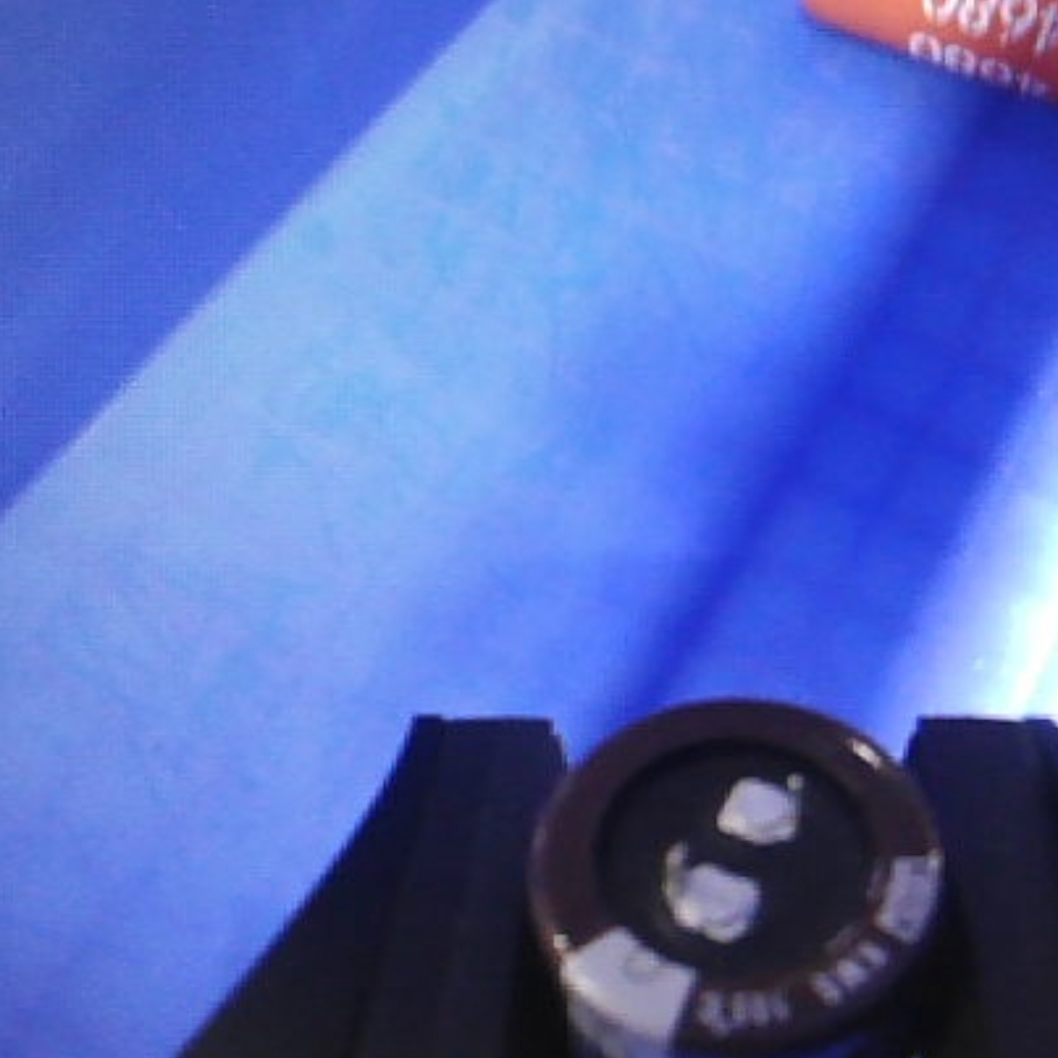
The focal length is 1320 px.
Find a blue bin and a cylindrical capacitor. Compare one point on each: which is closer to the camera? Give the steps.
Blue bin: at (431, 305), depth ≈ 30.8 cm
Cylindrical capacitor: at (736, 872), depth ≈ 8.7 cm
Depths: 8.7 < 30.8
Closer: cylindrical capacitor
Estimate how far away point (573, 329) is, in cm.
30.6
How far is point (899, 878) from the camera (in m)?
0.086
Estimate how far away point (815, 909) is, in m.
0.085
